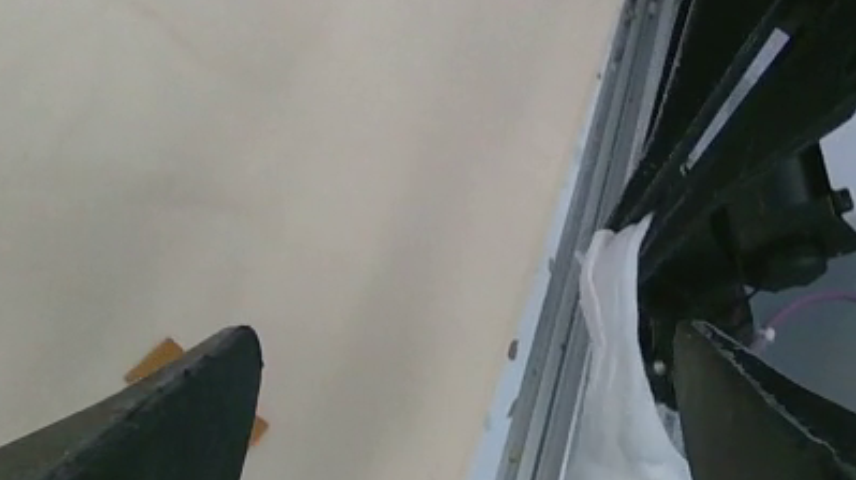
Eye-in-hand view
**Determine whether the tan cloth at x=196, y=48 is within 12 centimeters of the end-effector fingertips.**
No.

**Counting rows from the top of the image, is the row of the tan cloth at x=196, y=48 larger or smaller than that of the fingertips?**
Smaller.

